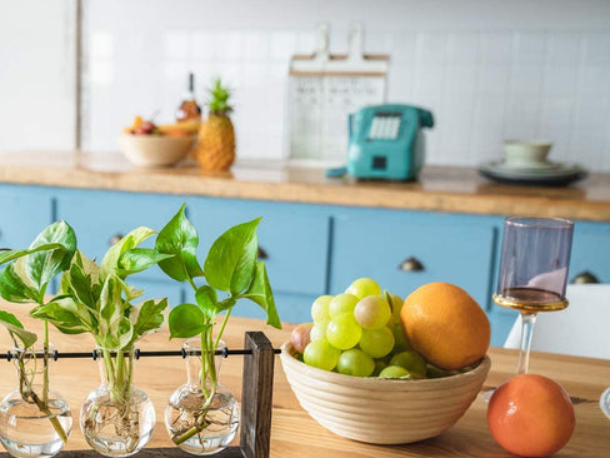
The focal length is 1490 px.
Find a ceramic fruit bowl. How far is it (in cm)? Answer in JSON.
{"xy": [383, 402], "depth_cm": 154.0}
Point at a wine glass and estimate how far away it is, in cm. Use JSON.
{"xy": [534, 272], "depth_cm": 163.0}
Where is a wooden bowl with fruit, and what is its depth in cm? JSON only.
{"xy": [388, 362], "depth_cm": 157.0}
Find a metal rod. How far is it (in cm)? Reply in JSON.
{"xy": [138, 354], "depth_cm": 144.7}
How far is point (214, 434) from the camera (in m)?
1.483
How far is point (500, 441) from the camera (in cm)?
155.9
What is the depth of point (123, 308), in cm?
142.7
